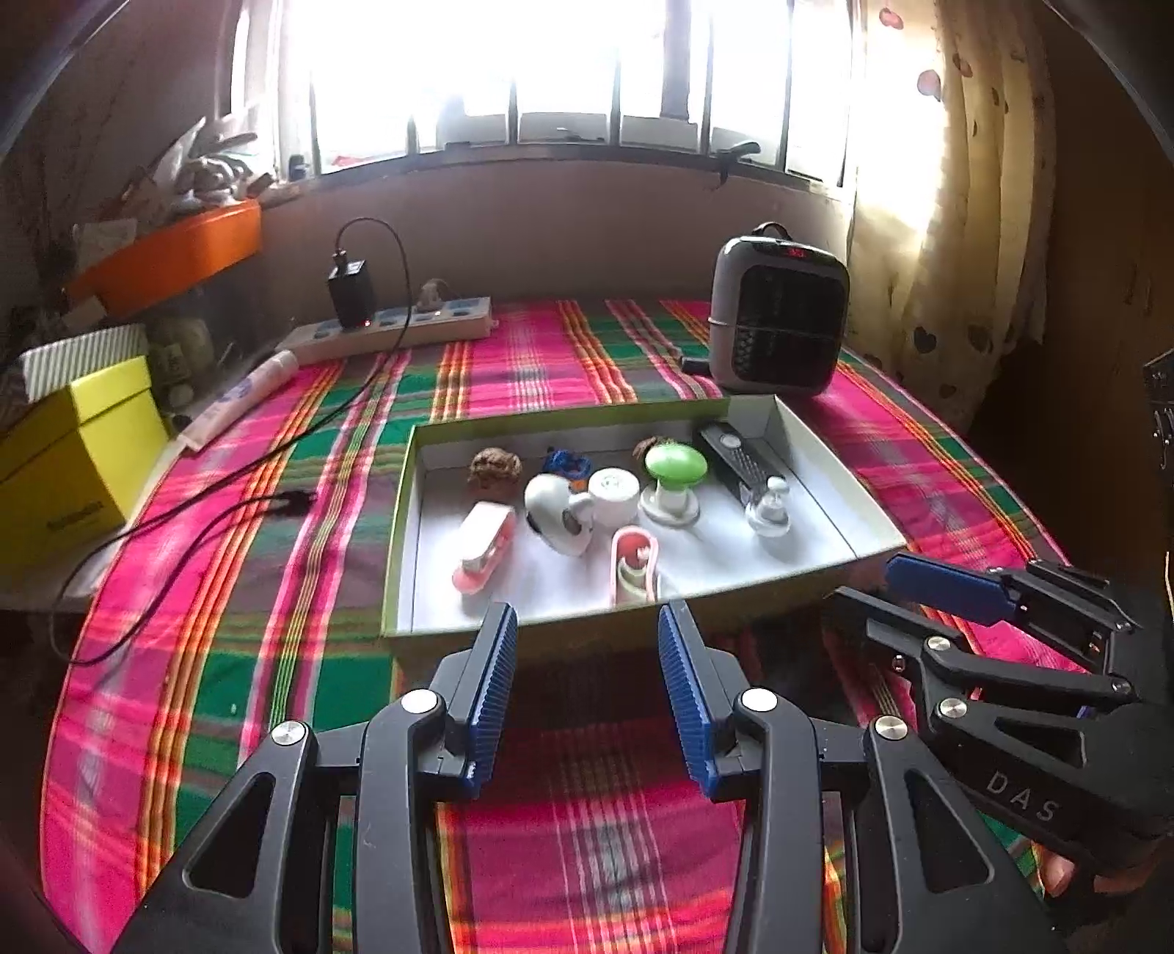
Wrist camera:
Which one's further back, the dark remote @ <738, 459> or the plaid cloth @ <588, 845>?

The dark remote

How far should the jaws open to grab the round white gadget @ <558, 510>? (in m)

0.026 m

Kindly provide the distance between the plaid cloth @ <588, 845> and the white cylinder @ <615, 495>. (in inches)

6.4 in

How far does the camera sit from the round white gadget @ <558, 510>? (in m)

0.209 m

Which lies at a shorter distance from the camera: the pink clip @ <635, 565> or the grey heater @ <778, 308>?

The pink clip

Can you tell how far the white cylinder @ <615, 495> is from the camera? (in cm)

23.0 cm

